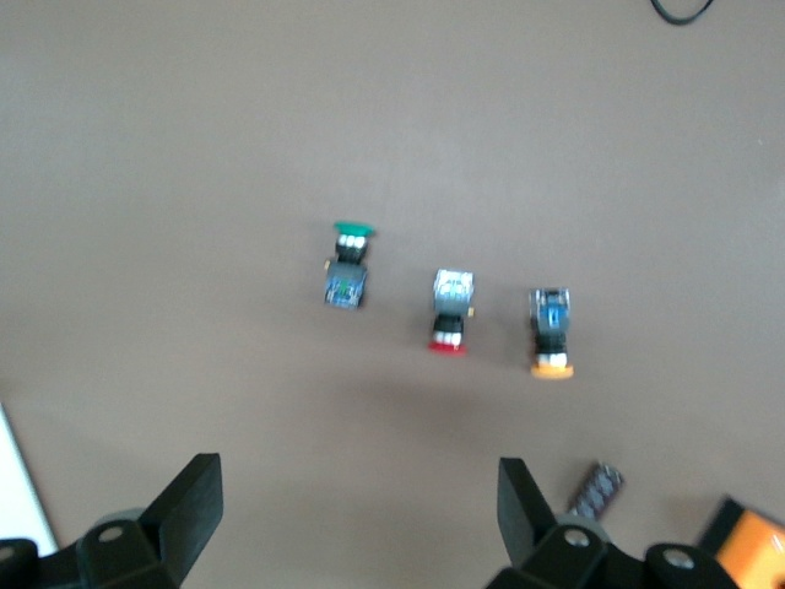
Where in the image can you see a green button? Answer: (x=350, y=263)
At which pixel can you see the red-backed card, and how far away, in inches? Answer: I can't answer that: there isn't a red-backed card in the photo.
